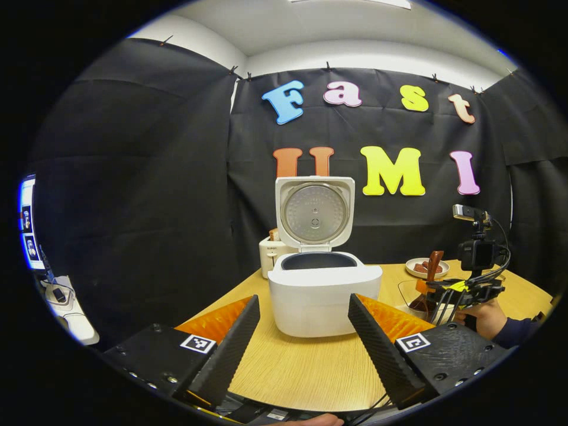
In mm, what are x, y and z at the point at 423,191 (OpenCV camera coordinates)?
(714, -133, 777)

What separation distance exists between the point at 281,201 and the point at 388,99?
98.2cm

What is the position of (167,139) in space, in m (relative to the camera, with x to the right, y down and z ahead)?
(-0.549, -0.375, 0.680)

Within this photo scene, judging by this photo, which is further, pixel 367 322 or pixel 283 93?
pixel 283 93

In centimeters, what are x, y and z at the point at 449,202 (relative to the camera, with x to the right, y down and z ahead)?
(86.5, -7.2, 71.2)

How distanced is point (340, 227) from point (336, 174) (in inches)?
18.78

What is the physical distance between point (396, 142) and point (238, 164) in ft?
2.90

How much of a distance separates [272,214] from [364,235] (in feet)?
1.58

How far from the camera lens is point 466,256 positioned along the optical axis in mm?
170

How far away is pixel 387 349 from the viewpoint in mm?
55

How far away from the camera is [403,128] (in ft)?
2.62

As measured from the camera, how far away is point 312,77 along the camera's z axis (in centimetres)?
90.2

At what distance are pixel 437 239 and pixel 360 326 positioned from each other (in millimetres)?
997

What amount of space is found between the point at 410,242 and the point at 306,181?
0.70 metres

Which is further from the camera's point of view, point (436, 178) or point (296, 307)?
point (436, 178)

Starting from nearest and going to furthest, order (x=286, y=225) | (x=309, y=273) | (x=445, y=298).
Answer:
1. (x=445, y=298)
2. (x=309, y=273)
3. (x=286, y=225)

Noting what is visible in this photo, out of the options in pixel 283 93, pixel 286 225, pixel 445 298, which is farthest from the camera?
pixel 283 93

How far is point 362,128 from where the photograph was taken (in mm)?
869

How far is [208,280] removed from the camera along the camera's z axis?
0.85m

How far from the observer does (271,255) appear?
25.46 inches

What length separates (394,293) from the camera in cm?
47.0

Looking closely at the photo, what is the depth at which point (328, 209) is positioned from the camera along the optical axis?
52.7cm

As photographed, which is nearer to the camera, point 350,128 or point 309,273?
point 309,273
